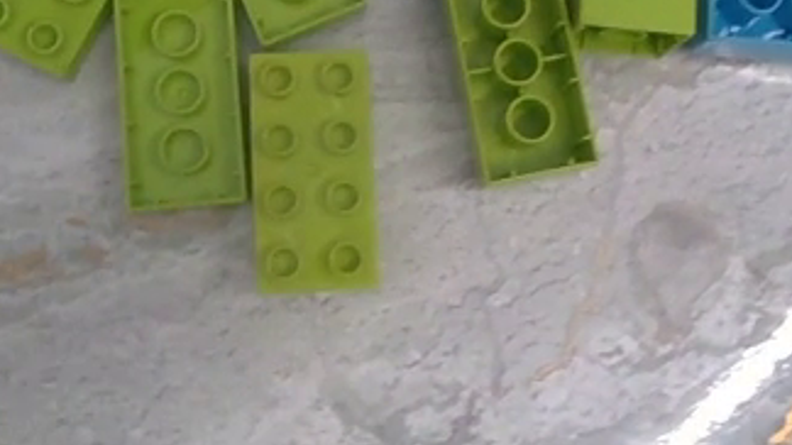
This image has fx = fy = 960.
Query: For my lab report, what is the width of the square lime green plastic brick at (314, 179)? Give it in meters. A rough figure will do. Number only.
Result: 0.03
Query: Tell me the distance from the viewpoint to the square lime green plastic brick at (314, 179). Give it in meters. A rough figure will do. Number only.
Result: 0.25
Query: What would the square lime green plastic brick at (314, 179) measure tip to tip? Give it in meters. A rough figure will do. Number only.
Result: 0.06
